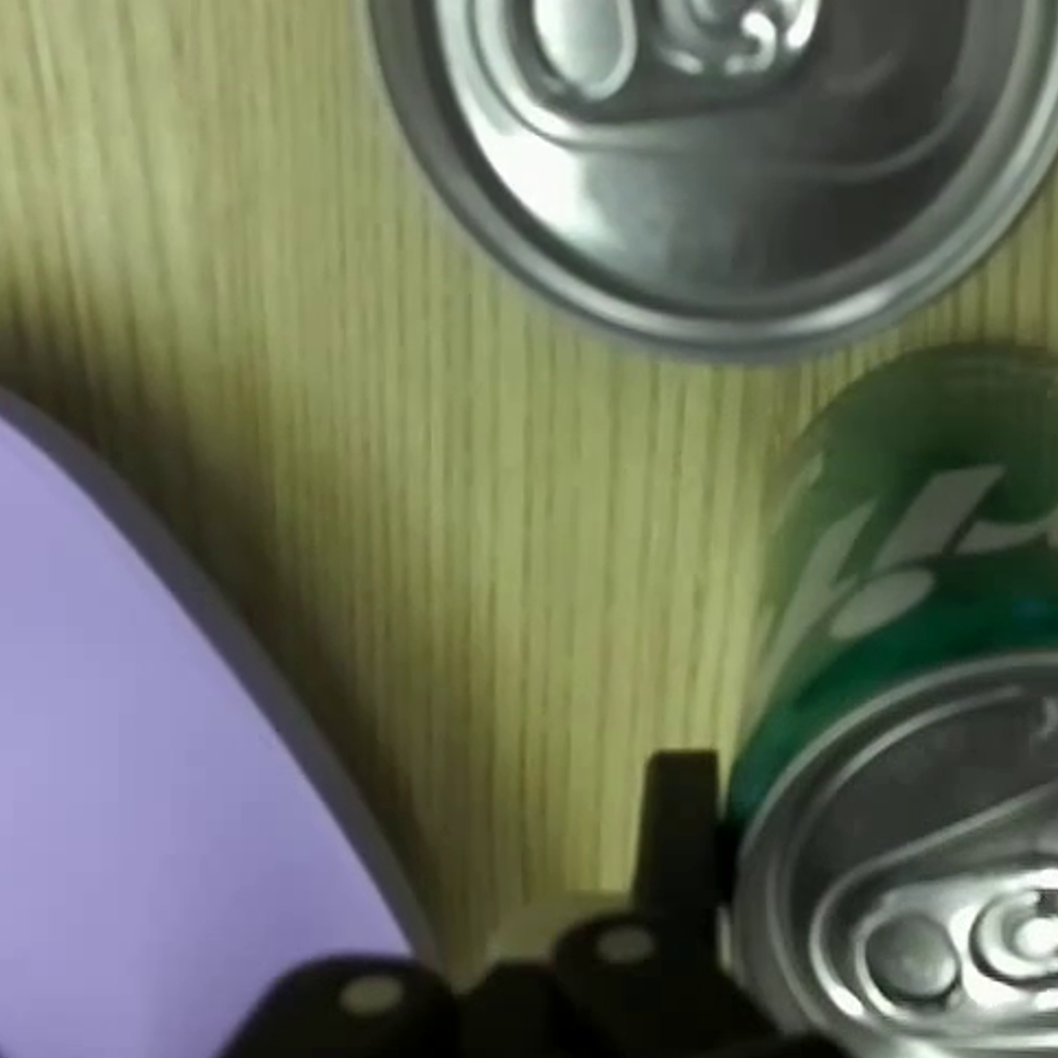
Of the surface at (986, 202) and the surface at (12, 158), the surface at (12, 158) is lower.
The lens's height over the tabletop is 9.0 inches.
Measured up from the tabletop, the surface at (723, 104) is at 4.1 inches.
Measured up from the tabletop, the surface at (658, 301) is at 4.1 inches.
